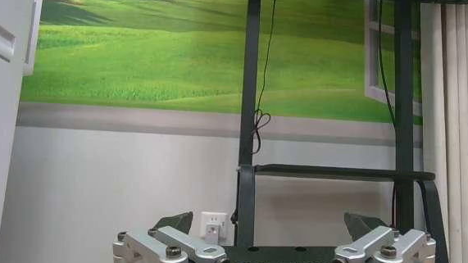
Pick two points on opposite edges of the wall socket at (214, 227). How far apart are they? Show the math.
Physical size ≈ 8.6 cm
Edges: (201, 227), (227, 227)
Apparent size = 227 - 201 = 26 px
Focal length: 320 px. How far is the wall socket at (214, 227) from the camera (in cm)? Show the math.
Distance from the camera = focal length * physical size / apparent size = 320 * 8.6 / 26 = 105.8 cm
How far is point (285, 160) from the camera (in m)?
1.101
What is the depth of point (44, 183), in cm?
103.2
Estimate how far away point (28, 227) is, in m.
1.012
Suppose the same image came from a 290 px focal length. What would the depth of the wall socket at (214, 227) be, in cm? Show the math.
Distance from the camera = focal length * physical size / apparent size = 290 * 8.6 / 26 = 95.9 cm
